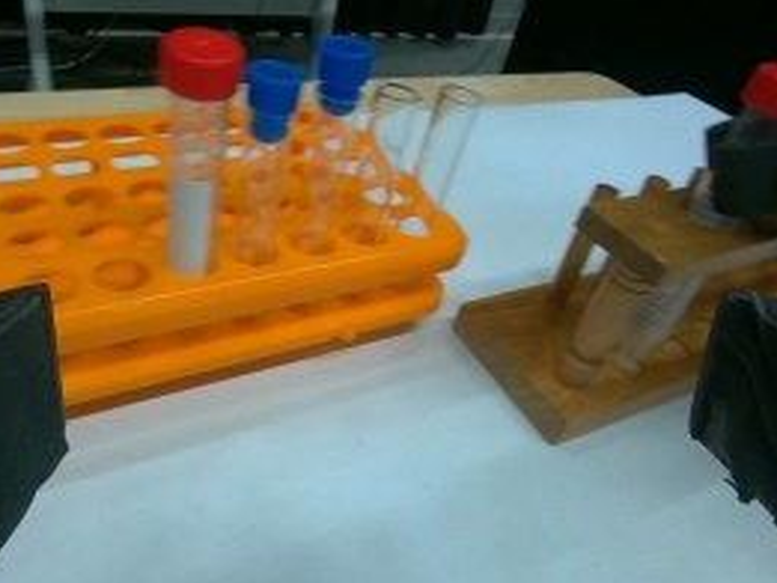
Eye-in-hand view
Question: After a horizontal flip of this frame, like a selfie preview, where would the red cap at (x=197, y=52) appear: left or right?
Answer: Right

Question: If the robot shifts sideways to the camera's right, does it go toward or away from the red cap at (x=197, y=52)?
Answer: Away from

